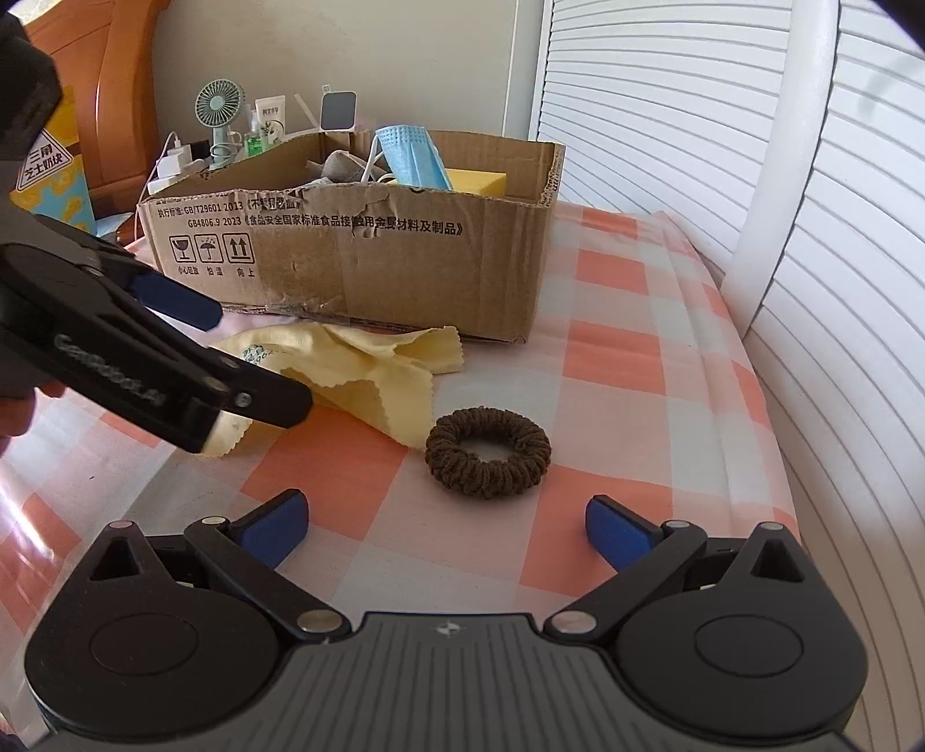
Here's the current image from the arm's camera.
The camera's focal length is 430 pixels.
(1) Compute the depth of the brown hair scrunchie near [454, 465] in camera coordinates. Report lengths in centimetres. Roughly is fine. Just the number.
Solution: 15
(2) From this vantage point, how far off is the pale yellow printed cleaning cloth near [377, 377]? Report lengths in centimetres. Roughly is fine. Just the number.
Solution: 18
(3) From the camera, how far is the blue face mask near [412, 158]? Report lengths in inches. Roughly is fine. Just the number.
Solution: 8
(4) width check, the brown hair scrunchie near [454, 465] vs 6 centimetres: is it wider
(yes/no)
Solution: No
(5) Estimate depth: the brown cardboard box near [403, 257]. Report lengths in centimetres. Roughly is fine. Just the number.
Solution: 20
